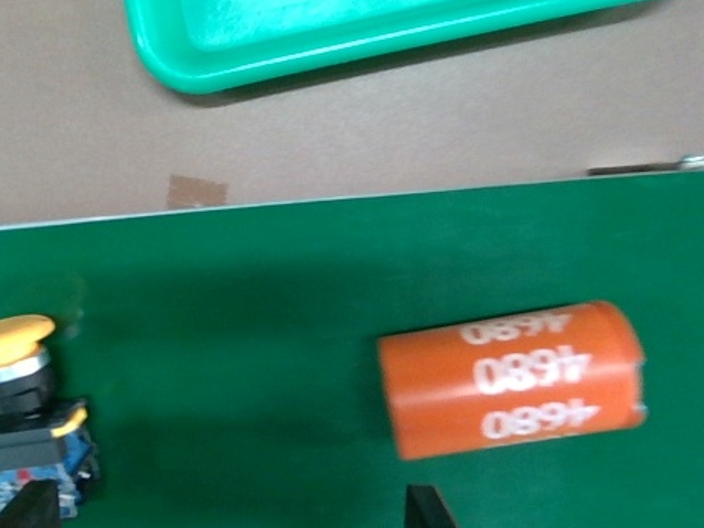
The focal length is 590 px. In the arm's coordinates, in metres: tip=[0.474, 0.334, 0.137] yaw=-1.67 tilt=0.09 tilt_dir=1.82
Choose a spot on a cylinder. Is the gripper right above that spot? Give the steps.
Cylinder: at (514, 375)
Where the gripper would land: (263, 407)
Offset right in the picture: about 0.089 m
Offset up in the picture: about 0.022 m
Picture right, in the arm's axes = (cos(yaw), sin(yaw)) = (cos(-1.67), sin(-1.67)) = (-0.099, -0.995)
Picture up, in the arm's axes = (-sin(yaw), cos(yaw)) = (0.995, -0.099)
Move = offset right * picture right + offset up * picture up = 0.089 * (-0.099, -0.995) + 0.022 * (0.995, -0.099) = (0.013, -0.091) m
Goal = tip + move = (0.474, 0.334) + (0.013, -0.091) = (0.487, 0.243) m
Length of the move = sqrt(0.013^2 + (-0.091)^2) = 0.092 m
Lined up (within 0.02 m)? 0.092 >= 0.02, so no
